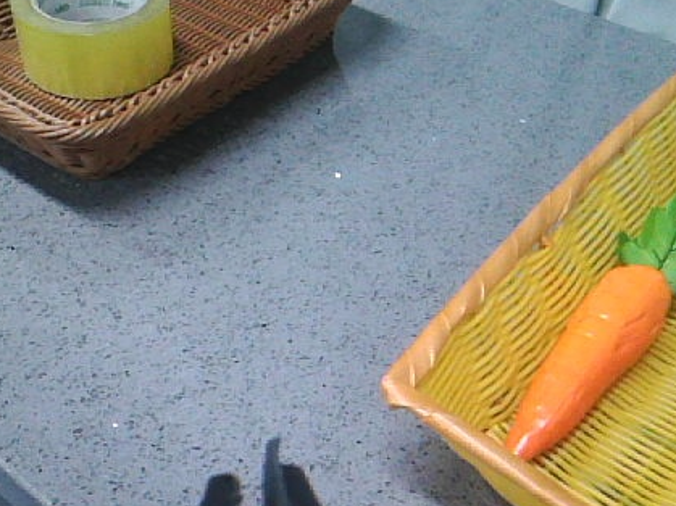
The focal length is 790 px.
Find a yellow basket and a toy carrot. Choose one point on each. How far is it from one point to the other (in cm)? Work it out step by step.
Yellow basket: at (652, 489), depth: about 36.3 cm
Toy carrot: at (612, 327), depth: about 38.4 cm
Difference across the image: about 7.3 cm
Depth difference = 38.4 - 36.3 = 2.1 cm
Total distance = sqrt(difference across the image^2 + depth difference^2) = sqrt(7.3^2 + 2.1^2) = 7.6 cm
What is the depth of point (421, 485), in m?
0.369
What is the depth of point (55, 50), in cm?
53.3
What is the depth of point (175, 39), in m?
0.626
